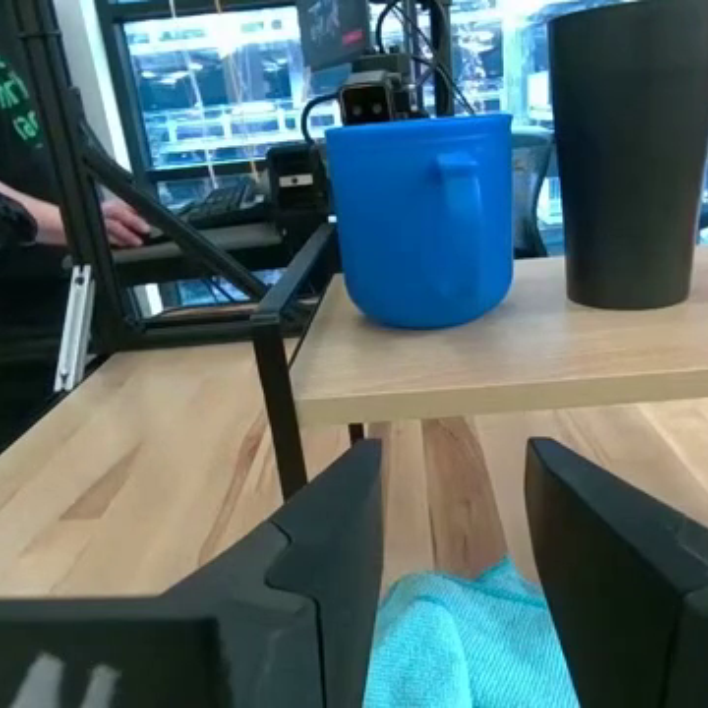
Cam view up-or-down from the tool axis for the blue mug at <417, 170>	Up
TCP to the blue mug at <417, 170> along tool axis	17 cm
